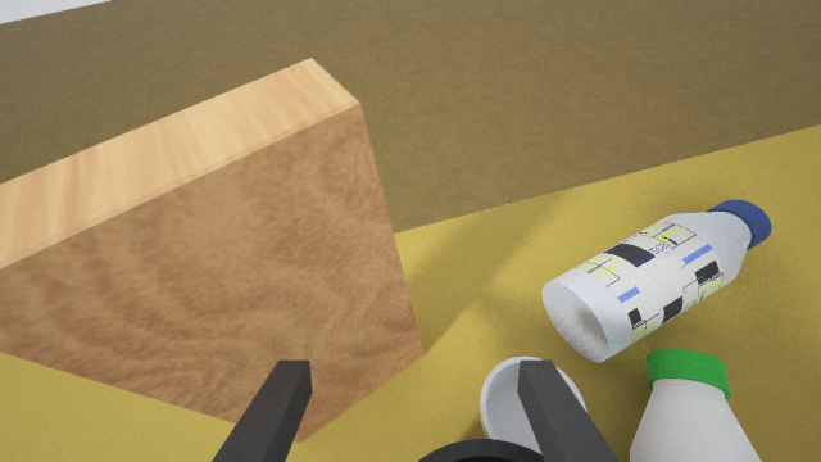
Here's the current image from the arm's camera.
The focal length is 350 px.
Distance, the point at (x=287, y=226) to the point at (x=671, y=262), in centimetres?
19
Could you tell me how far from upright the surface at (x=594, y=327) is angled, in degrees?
1
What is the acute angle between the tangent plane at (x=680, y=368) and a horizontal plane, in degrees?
32
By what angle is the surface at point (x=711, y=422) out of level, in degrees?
20
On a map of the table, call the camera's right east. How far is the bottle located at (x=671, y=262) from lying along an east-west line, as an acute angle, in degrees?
27
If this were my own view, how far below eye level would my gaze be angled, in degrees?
53
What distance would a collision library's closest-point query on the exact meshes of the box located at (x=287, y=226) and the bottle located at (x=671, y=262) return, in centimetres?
8
